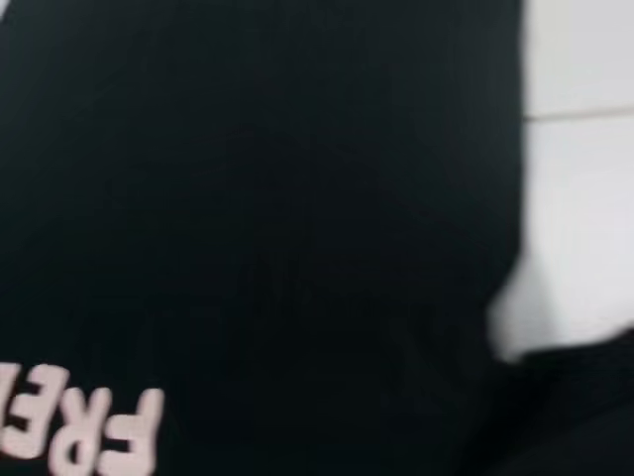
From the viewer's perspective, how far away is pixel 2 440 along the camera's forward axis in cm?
35.3

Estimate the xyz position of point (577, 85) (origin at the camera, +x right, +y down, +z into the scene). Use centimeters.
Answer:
(13.5, -8.2, 32.2)

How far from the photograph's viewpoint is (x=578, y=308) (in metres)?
0.264

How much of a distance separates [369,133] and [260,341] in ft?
0.456

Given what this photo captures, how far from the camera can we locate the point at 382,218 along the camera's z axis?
0.326 m

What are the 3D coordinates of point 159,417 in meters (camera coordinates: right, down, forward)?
(-0.086, 0.095, 0.320)

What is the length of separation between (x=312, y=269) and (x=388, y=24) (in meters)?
0.181

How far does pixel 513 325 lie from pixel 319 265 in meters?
0.107

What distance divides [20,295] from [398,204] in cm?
26.4

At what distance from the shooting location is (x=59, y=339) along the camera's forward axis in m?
0.375

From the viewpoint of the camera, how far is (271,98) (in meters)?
0.407

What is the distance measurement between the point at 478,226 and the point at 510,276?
32 millimetres

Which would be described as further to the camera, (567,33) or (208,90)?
(208,90)

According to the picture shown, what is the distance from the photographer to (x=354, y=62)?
39.4 centimetres

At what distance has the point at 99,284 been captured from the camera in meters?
0.386

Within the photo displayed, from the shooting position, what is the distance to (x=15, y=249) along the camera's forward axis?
1.417 feet

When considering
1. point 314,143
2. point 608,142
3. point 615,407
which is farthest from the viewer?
point 314,143

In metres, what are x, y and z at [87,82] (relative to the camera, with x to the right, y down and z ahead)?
(-0.195, -0.130, 0.501)

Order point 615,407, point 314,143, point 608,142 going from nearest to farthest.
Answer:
point 615,407 < point 608,142 < point 314,143

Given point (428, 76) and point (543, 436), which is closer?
point (543, 436)

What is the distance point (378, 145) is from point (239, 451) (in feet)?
0.606

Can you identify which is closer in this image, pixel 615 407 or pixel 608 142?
pixel 615 407

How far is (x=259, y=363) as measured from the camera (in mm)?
313
